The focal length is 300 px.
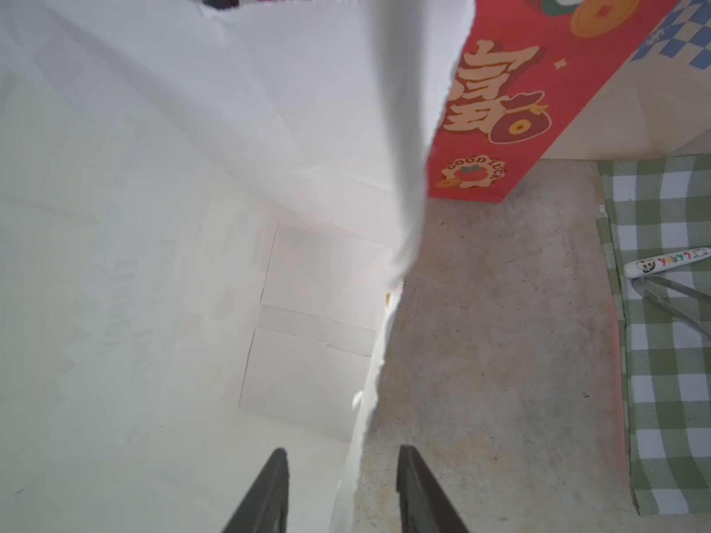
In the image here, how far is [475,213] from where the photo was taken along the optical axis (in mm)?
338

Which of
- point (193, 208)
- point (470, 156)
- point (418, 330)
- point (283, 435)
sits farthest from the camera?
point (418, 330)

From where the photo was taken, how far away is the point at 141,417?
0.20m

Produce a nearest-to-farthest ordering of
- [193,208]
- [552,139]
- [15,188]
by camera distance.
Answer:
[15,188]
[193,208]
[552,139]

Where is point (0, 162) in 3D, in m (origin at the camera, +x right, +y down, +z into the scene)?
(-0.134, -0.037, 0.110)

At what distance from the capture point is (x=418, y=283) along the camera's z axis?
33.3 cm

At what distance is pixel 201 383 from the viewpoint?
0.852 ft

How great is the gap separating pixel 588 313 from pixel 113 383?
1.367 feet

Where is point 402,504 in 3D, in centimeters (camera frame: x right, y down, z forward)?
(1.4, 6.6, 8.5)

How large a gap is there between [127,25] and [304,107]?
6.4 cm

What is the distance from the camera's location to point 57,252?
0.457ft

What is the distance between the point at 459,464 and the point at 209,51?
0.36m

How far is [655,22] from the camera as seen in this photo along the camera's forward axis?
154 millimetres

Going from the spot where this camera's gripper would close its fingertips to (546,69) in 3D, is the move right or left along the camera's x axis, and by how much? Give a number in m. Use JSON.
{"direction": "right", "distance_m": 0.112}

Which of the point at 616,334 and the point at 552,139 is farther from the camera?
the point at 616,334

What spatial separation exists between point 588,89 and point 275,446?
0.35 metres

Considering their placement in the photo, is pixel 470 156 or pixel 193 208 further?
pixel 470 156

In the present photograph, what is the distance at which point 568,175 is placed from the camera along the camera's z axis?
33.2cm

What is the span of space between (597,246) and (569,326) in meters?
0.08

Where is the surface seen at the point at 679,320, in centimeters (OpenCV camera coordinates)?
(31.4, 4.9, 29.7)

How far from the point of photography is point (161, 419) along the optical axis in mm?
221

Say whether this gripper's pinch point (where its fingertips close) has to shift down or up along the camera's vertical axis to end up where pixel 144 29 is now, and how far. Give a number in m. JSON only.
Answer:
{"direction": "up", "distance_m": 0.132}

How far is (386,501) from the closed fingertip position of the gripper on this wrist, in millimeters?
275

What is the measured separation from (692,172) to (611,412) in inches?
9.31

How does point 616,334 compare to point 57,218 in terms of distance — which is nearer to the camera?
point 57,218

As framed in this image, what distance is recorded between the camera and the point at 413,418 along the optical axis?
1.024 feet

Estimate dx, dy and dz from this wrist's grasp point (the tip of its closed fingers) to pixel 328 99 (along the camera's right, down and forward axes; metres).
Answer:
(-0.009, -0.119, 0.032)
